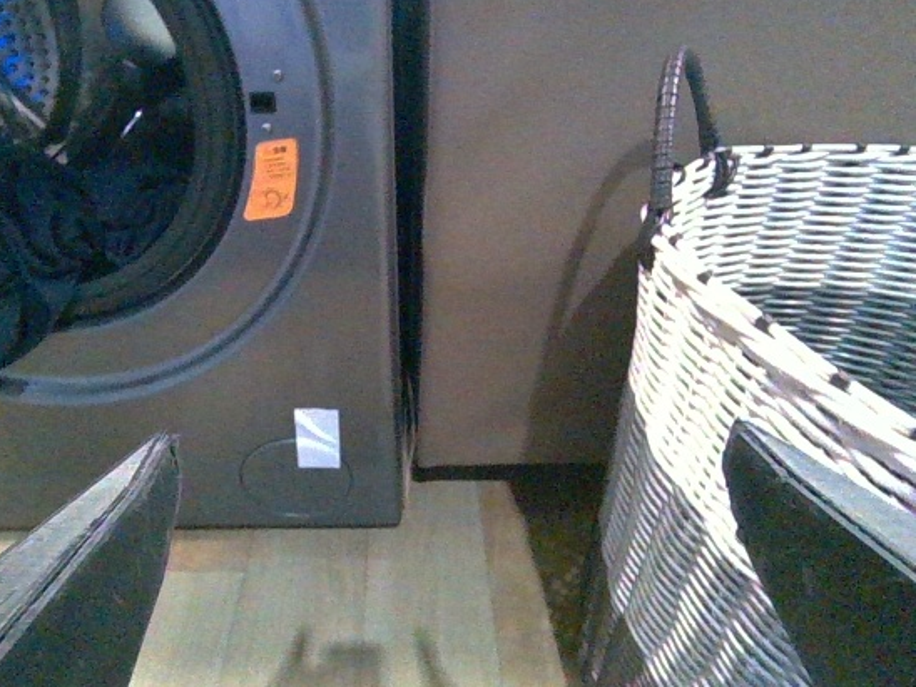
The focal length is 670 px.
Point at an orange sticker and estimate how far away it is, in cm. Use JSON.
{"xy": [271, 201], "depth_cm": 41.1}
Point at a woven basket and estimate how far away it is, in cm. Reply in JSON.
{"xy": [776, 284], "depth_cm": 43.3}
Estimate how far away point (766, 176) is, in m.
0.38
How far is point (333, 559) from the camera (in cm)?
61.6
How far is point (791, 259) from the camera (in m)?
0.42
